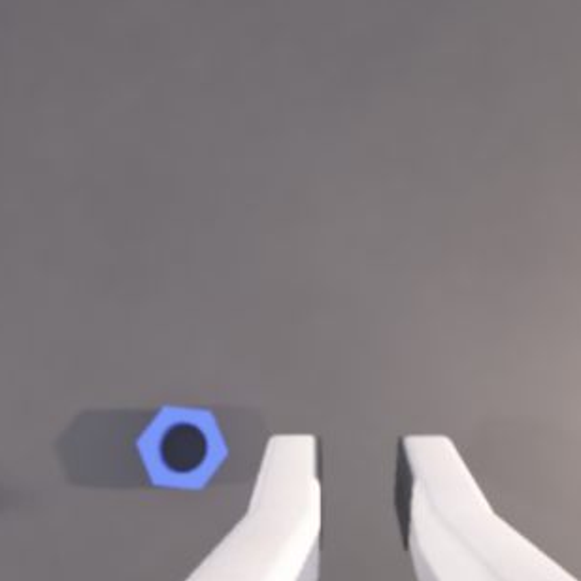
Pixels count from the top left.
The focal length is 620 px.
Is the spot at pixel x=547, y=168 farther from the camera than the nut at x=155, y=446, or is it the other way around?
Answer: Looks like the spot at pixel x=547, y=168.
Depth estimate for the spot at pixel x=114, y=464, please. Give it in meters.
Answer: The depth is 0.159 m.
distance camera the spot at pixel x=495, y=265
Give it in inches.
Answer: Roughly 7.1 in from the viewpoint.
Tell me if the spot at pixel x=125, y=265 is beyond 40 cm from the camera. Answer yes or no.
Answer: no
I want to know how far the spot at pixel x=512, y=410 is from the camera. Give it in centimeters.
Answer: That's 17.0 cm.
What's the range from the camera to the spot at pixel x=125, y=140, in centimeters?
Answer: It's 18.3 cm away.
